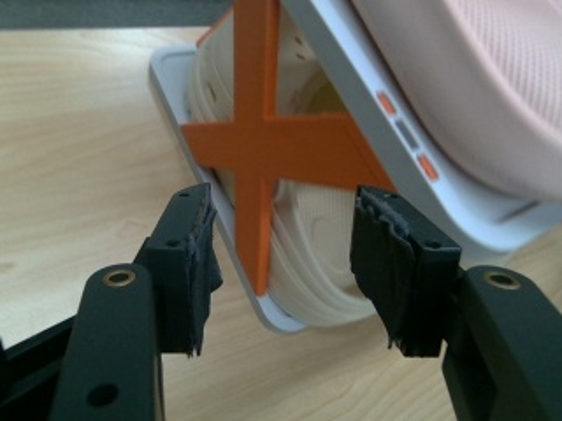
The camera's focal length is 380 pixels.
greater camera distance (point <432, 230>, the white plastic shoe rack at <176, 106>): The white plastic shoe rack at <176, 106>
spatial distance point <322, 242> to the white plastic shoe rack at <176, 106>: 6.3 in
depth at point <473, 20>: 5.2 in
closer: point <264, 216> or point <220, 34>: Point <264, 216>
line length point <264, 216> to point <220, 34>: 5.6 in
